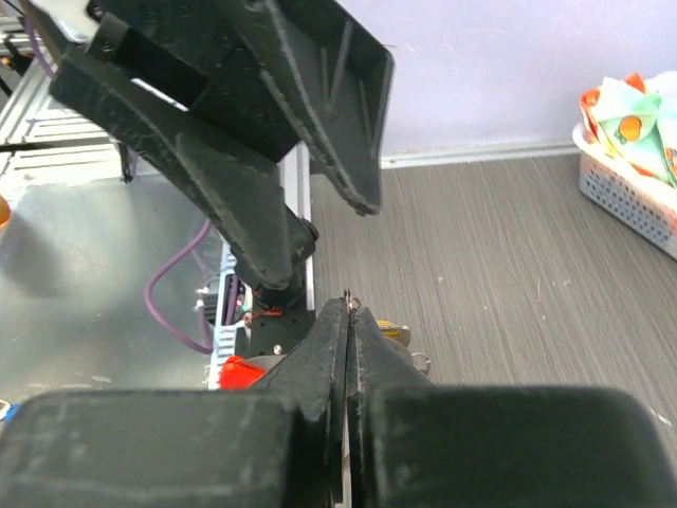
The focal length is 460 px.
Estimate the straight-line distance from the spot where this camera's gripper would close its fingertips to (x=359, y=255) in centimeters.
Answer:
49.3

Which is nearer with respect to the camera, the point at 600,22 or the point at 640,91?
the point at 640,91

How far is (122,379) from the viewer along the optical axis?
552 mm

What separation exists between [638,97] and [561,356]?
14.23 inches

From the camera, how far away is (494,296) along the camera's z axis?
58.7cm

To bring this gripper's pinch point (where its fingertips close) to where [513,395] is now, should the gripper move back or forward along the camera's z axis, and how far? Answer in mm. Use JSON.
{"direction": "back", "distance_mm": 115}

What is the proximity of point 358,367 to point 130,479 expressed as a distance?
0.064 meters

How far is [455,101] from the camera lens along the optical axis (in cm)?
74.9

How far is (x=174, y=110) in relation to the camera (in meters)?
0.188

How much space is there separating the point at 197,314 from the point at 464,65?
0.537 meters

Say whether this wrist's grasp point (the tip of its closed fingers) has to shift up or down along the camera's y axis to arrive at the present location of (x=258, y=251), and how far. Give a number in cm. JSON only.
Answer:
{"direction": "up", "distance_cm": 2.1}

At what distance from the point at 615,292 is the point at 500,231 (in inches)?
6.60

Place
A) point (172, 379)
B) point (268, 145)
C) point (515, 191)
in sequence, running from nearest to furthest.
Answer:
1. point (268, 145)
2. point (172, 379)
3. point (515, 191)

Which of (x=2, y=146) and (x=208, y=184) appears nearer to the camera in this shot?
(x=208, y=184)

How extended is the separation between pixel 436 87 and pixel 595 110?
0.792 feet

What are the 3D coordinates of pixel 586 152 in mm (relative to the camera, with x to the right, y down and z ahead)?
(332, -135, 597)

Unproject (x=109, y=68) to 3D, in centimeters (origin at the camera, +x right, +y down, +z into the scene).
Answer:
(-8.7, -7.1, 17.8)

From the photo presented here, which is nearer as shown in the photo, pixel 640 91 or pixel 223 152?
pixel 223 152

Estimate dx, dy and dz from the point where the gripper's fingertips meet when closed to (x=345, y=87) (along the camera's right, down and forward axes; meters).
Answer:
(0.000, -0.085, 0.030)

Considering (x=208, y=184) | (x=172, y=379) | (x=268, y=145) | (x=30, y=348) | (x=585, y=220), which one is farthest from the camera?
(x=585, y=220)

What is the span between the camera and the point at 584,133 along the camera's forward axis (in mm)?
608

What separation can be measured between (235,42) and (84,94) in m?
0.061

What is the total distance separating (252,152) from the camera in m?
0.216

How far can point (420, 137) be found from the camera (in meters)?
0.808

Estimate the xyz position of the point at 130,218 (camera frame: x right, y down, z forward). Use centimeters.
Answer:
(-31.7, -5.4, 71.1)

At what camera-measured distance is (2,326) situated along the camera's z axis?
0.608 meters

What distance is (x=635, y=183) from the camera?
22.34 inches
